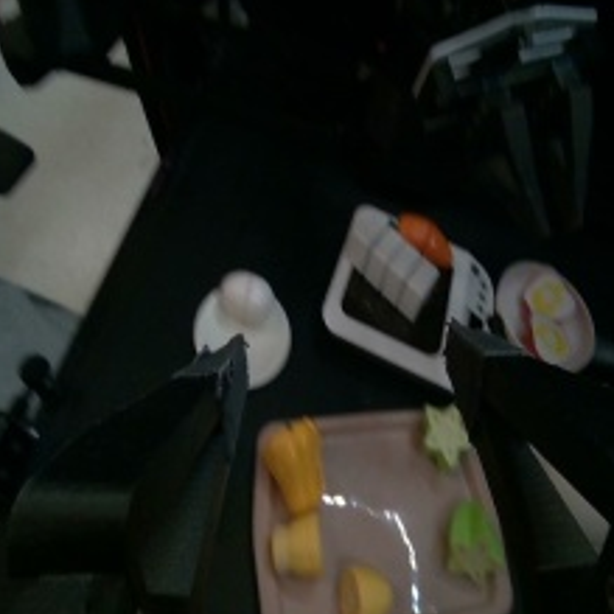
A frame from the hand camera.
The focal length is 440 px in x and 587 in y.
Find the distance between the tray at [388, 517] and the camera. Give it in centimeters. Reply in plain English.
41.2 centimetres.
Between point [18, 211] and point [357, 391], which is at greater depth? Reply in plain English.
The more distant is point [18, 211].
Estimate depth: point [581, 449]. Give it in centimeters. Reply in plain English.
It's about 7.9 centimetres away.
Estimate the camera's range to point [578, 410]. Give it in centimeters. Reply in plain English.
About 8.6 centimetres from the camera.
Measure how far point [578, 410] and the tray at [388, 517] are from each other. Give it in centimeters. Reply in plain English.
Estimated: 35.3 centimetres.
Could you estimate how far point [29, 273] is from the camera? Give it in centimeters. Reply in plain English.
That's 138.3 centimetres.
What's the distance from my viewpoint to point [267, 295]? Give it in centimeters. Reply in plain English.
48.7 centimetres from the camera.
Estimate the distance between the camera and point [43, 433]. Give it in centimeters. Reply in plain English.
42.6 centimetres from the camera.
